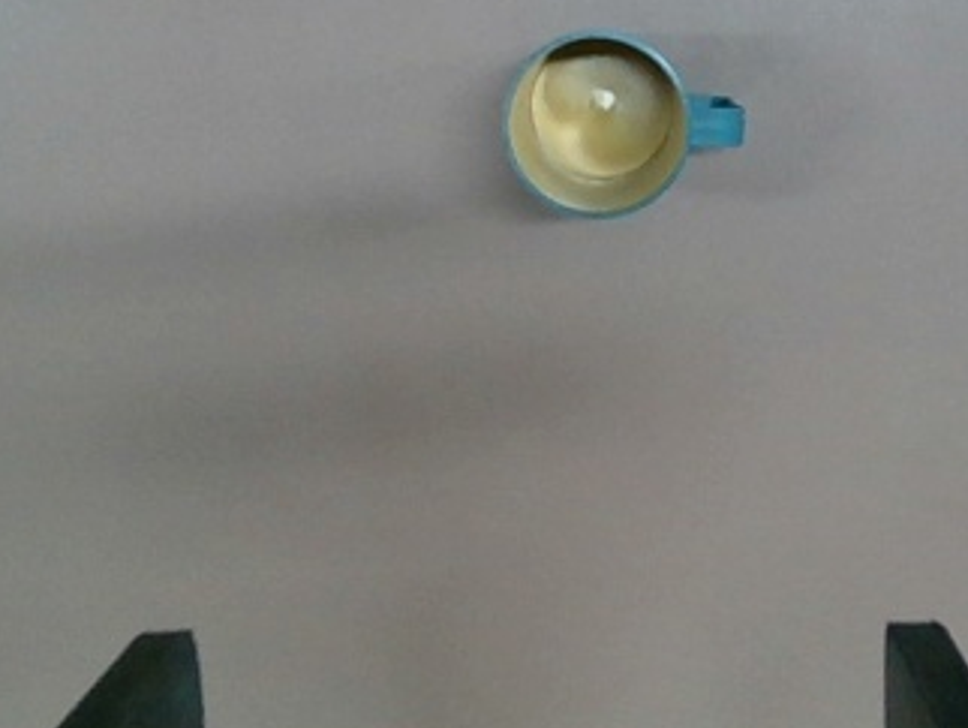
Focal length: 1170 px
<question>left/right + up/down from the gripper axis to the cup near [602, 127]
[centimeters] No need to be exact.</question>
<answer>1 cm right, 6 cm up.</answer>
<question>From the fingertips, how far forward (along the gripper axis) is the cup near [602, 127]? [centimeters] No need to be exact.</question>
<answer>44 cm.</answer>
